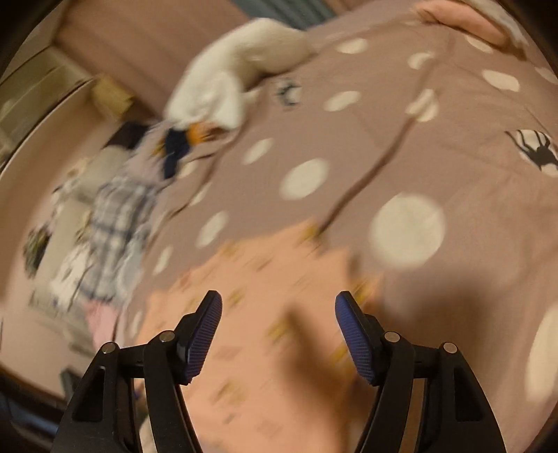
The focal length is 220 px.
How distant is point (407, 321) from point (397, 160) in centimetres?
15.9

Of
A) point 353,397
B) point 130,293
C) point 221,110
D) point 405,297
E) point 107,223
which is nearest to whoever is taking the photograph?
point 353,397

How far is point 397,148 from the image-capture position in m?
0.196

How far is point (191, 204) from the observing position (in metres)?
0.509

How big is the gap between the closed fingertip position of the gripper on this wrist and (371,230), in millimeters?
104

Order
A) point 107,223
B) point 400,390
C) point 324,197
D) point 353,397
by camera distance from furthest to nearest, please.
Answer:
point 107,223
point 324,197
point 353,397
point 400,390

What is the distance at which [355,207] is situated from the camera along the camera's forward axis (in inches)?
7.92

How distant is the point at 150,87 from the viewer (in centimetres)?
103.9

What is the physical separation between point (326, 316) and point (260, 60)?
537 millimetres

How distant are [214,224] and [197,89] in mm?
418

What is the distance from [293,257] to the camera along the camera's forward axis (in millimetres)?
208

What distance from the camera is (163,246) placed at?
0.499 metres

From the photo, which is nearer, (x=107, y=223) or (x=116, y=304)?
(x=116, y=304)

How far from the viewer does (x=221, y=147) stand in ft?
1.653

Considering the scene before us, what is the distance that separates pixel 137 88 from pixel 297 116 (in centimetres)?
149.5

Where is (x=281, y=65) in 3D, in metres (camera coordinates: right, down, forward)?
(0.008, -0.411, 0.388)

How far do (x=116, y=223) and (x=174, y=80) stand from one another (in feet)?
3.485

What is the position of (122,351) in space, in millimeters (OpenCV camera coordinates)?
(-66, 48, 63)

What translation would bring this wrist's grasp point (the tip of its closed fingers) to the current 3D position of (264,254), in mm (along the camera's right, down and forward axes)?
(-16, -19, 109)

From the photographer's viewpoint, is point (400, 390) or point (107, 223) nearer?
point (400, 390)

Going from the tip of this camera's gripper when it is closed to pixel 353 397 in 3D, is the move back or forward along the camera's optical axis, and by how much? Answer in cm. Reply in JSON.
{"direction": "back", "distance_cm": 2.1}

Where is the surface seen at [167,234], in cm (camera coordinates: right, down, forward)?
(-29.6, -1.0, 51.9)

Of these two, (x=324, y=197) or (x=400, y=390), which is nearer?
(x=400, y=390)

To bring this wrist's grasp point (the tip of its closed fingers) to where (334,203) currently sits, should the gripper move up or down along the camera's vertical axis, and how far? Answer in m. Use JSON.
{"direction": "up", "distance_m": 0.074}

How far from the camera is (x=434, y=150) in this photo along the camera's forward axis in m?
0.164

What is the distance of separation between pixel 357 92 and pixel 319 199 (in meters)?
0.238

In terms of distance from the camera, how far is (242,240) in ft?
0.928
